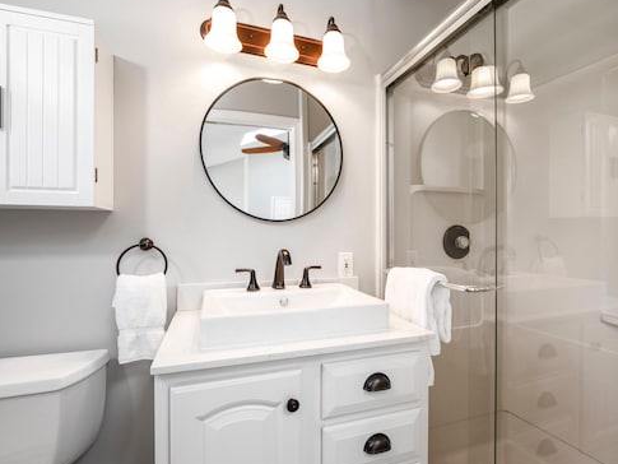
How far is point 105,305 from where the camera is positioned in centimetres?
132

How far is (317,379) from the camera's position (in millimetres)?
981

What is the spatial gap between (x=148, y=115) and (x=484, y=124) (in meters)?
1.27

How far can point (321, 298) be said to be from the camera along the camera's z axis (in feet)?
4.60

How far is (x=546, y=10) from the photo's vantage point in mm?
946

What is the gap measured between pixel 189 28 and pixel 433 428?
195 centimetres

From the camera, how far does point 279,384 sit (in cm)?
95

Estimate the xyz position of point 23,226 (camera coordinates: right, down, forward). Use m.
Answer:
(-1.03, -0.02, 1.26)

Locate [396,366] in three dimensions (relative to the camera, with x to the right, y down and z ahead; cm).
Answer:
(28, 43, 104)

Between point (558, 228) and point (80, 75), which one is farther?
point (80, 75)

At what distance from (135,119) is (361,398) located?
1321 millimetres

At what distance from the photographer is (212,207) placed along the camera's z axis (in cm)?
144

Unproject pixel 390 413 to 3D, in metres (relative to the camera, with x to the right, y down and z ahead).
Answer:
(0.26, 0.57, 1.04)

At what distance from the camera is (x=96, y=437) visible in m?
1.27

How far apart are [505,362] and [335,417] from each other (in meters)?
0.60

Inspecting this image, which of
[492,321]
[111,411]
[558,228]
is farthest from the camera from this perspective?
[111,411]

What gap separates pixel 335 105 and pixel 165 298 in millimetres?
1130

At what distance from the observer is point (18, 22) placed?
1.09m

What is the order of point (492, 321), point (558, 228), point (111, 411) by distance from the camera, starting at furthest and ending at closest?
1. point (111, 411)
2. point (492, 321)
3. point (558, 228)

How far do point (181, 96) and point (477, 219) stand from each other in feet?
4.13

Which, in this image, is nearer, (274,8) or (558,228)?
(558,228)

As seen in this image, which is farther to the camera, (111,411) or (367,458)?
(111,411)

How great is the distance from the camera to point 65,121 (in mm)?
1123
